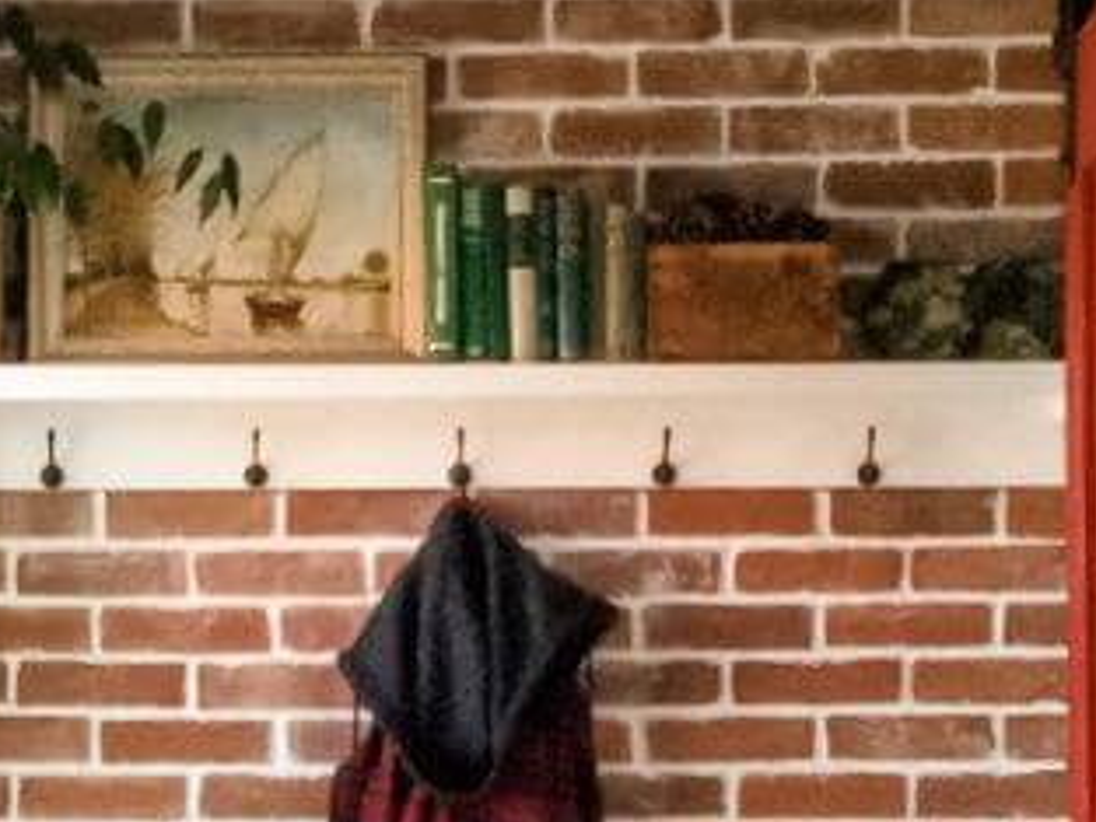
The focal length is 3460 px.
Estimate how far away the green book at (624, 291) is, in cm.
457.8
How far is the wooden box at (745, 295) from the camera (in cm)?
454.7
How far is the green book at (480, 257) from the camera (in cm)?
458.6
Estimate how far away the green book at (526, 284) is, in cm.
457.0
